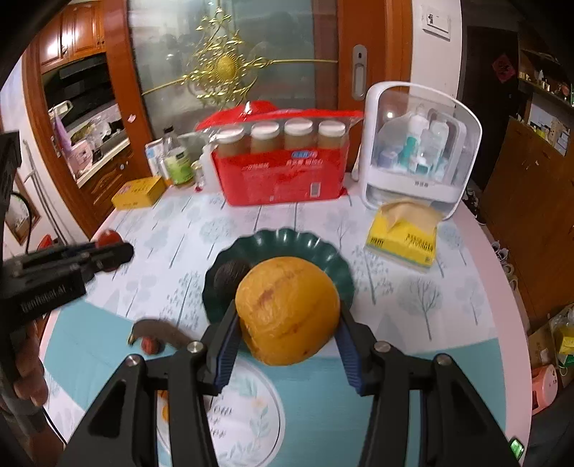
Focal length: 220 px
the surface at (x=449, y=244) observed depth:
0.396 metres
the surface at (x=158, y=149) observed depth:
0.572 metres
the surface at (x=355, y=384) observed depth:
0.069 metres
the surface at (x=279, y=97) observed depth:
0.501 metres
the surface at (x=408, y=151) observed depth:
0.420 metres
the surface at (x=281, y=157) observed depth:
0.404 metres
